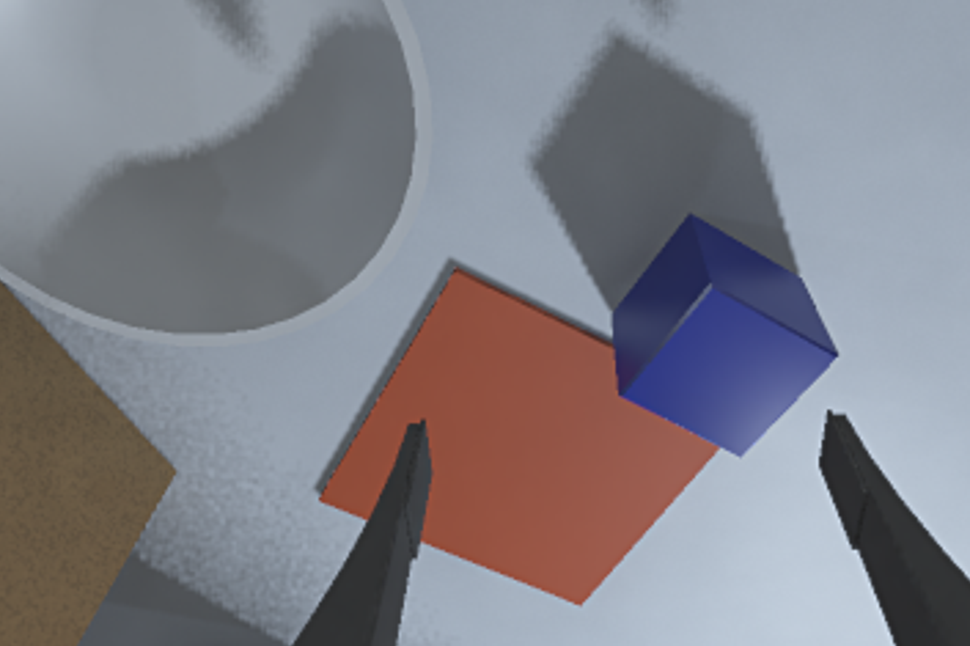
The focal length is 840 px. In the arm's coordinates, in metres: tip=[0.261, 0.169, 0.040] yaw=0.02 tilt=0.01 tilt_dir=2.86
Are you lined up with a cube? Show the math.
Cube: at (718, 339)
Going straight down, the gripper lands at: (610, 291)
Offset right in the picture ≈ 0.019 m
Offset up in the picture ≈ 0.008 m, ignoring height (the point only appears below the landing spot because of the viewpoint)
Picture right, in the arm's axes = (cos(yaw), sin(yaw)) = (cos(0.02), sin(0.02)) = (1.000, 0.020)
Picture up, in the arm's axes = (-sin(yaw), cos(yaw)) = (-0.020, 1.000)
Move = offset right × picture right + offset up × picture up = 0.019 × (1.000, 0.020) + 0.008 × (-0.020, 1.000) = (0.019, 0.008) m
New position = tip + move = (0.261, 0.169) + (0.019, 0.008) = (0.280, 0.177) m
Distance to move = √(0.019² + 0.008²) = 0.021 m
Lined up (within 0.02 m)? 0.021 ≥ 0.02, so no
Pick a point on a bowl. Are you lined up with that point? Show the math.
Bowl: at (133, 61)
Going straight down, the gripper lands at: (610, 291)
Offset right in the picture ≈ -0.097 m
Offset up in the picture ≈ 0.059 m
Picture right, in the arm's axes = (cos(yaw), sin(yaw)) = (cos(0.02), sin(0.02)) = (1.000, 0.020)
Picture up, in the arm's axes = (-sin(yaw), cos(yaw)) = (-0.020, 1.000)
Move = offset right × picture right + offset up × picture up = -0.097 × (1.000, 0.020) + 0.059 × (-0.020, 1.000) = (-0.098, 0.057) m
New position = tip + move = (0.261, 0.169) + (-0.098, 0.057) = (0.163, 0.226) m
Distance to move = √((-0.098)² + 0.057²) = 0.113 m
Lined up (within 0.02 m)? 0.113 ≥ 0.02, so no
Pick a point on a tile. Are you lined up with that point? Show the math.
Tile: at (520, 443)
Going straight down, the gripper lands at: (610, 291)
Offset right in the picture ≈ -0.024 m
Offset up in the picture ≈ -0.045 m
Picture right, in the arm's axes = (cos(yaw), sin(yaw)) = (cos(0.02), sin(0.02)) = (1.000, 0.020)
Picture up, in the arm's axes = (-sin(yaw), cos(yaw)) = (-0.020, 1.000)
Move = offset right × picture right + offset up × picture up = -0.024 × (1.000, 0.020) + (-0.045) × (-0.020, 1.000) = (-0.023, -0.045) m
New position = tip + move = (0.261, 0.169) + (-0.023, -0.045) = (0.238, 0.124) m
Distance to move = √((-0.023)² + (-0.045)²) = 0.051 m
Lined up (within 0.02 m)? 0.051 ≥ 0.02, so no
